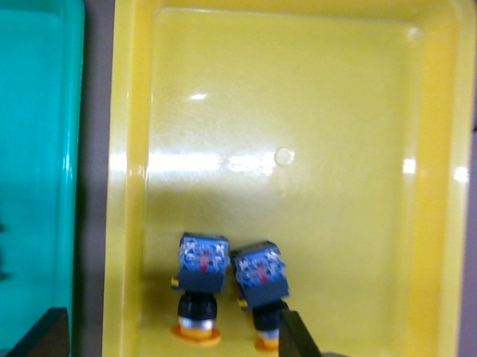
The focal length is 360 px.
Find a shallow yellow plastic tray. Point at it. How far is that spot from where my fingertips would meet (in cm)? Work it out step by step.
Where the fingertips would meet: pixel (177, 319), depth ~ 16.4 cm
Shallow yellow plastic tray: pixel (440, 151), depth ~ 27.4 cm
Ahead = object depth - fingertip depth = 27.4 - 16.4 = 11.0 cm
Right of the fingertips ~ 19.5 cm
Down from the fingertips ~ -8.8 cm
Straight-line distance = sqrt(ahead**2 + right**2 + down**2) = sqrt(11.0**2 + 19.5**2 + (-8.8)**2) = 24.1 cm
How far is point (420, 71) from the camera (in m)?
0.289
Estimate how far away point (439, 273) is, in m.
0.272
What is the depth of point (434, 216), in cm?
27.8
